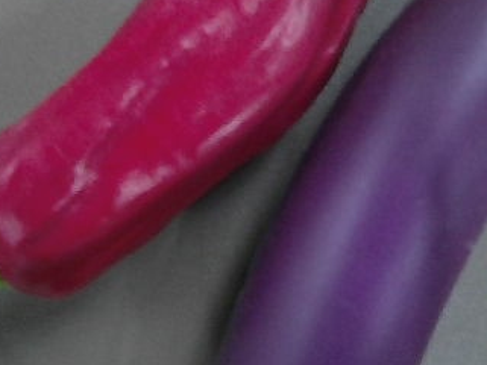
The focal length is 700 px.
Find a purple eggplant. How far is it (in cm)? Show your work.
Position in the image: (414, 156)
Edges: (289, 191), (460, 272)
Size in the image = sqrt((460 - 289)**2 + (272 - 191)**2) = 189 px
Physical size ~ 3.9 cm
Depth = focal length * physical size / size in the image = 700 * 3.9 / 189 = 14.4 cm
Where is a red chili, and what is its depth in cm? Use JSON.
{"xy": [232, 43], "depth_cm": 12.9}
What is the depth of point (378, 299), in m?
0.133
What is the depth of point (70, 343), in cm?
15.8
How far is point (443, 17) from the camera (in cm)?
14.5
